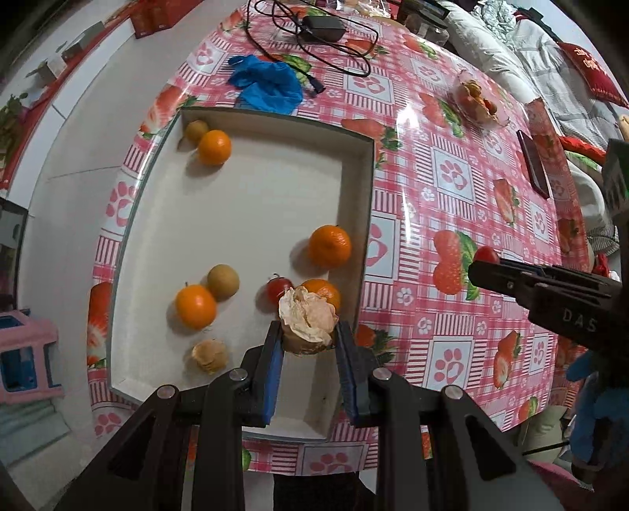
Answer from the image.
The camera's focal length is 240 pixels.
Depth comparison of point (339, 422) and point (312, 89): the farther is point (312, 89).
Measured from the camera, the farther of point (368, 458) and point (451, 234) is point (451, 234).
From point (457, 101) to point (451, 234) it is 0.258 meters.
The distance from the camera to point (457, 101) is 0.277 meters.
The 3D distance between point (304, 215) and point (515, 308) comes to 0.325 meters.
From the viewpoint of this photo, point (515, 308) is 0.253 meters away.
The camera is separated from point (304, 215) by 0.222 meters.
